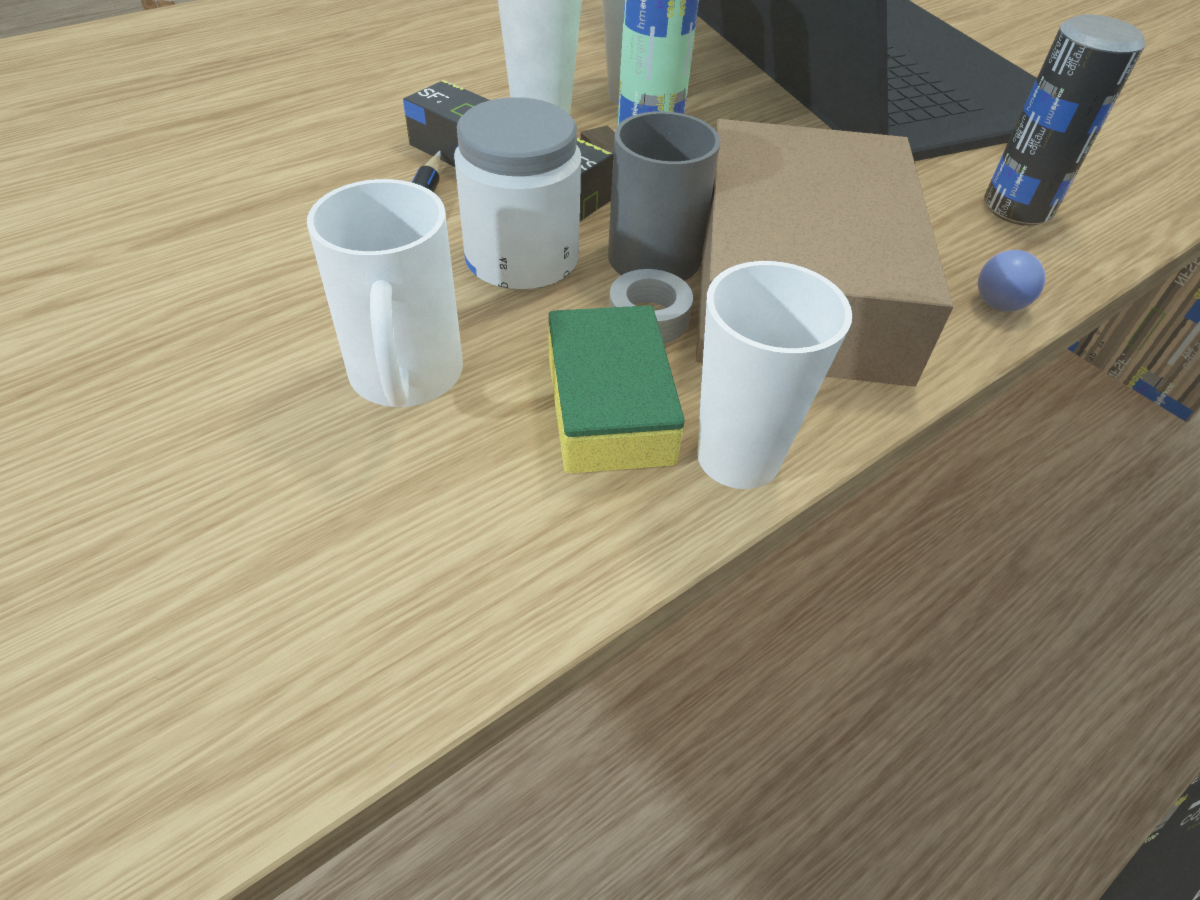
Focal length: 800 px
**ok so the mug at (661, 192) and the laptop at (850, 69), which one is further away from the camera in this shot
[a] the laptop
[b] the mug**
a

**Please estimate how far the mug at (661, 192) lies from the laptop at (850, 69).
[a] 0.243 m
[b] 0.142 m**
a

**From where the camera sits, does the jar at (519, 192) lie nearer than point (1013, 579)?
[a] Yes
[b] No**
a

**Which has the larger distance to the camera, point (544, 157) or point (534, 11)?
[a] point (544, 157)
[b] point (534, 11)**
b

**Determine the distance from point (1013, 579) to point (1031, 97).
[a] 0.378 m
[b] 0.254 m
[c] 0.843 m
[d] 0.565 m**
c

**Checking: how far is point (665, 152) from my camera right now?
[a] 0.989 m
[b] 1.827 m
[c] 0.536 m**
c

